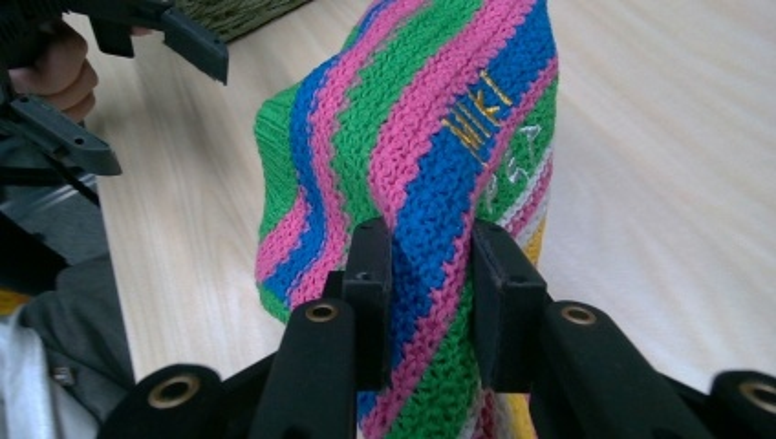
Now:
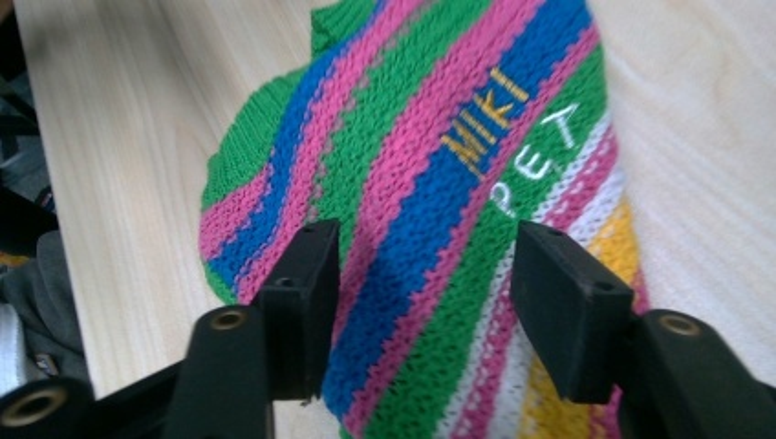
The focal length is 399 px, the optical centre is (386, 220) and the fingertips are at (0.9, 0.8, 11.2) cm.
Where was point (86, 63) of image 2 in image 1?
[135, 141]
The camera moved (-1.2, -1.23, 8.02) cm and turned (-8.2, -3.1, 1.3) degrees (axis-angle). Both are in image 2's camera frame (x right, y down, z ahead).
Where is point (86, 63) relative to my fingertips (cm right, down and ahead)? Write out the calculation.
Match in image 1: (135, 141)
Lens distortion: small
Corrected for the turn = (135, 141) rotated by (8.2, 3.1, -1.3) degrees = (153, 89)
Parallax in x = 153 - 86 = 67 px
Pixels from centre = 153 - 386 = -233 px
Depth = (focal length · move right - pixels from centre · move ahead) / parallax = (399 · (-1.2) - (-233) · 8.02) / 67 = (-478.8 - (-1868.66)) / 67 = 1389.86 / 67 = 20.7 cm
Right of the camera ≈ -15.7 cm
Down from the camera ≈ -8.3 cm
Offset = (right, down, depth) - fingertips = (-15.7, -8.3, 20.7) - (0.9, 0.8, 11.2) = (-16.6, -9.1, 9.5) cm
Between the fingers? no
